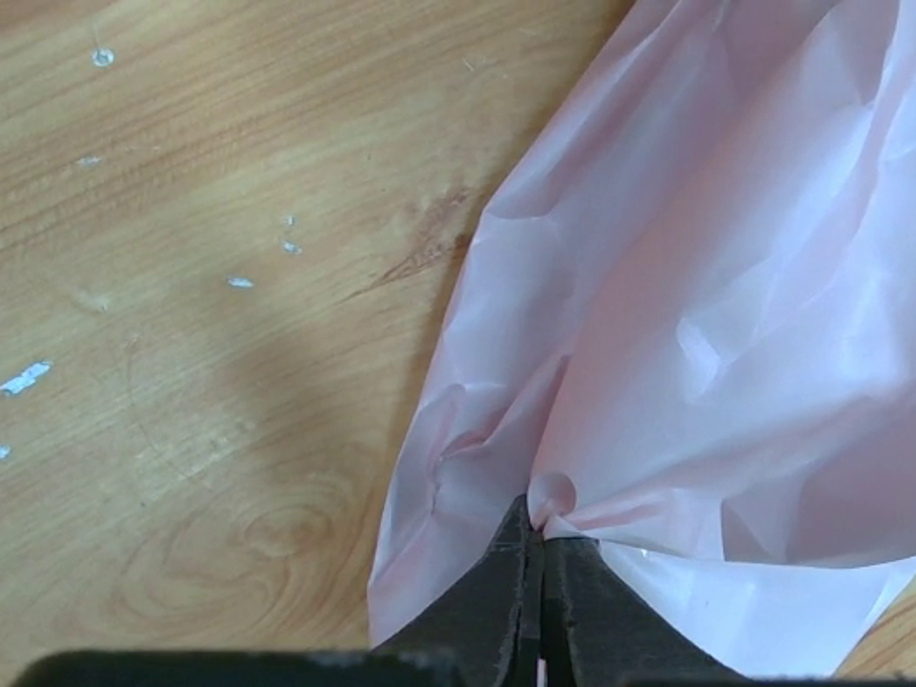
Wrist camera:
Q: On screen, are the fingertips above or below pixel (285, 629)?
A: above
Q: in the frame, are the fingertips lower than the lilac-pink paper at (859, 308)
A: yes
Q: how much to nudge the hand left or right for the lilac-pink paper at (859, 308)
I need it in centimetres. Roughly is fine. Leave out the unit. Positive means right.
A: 6
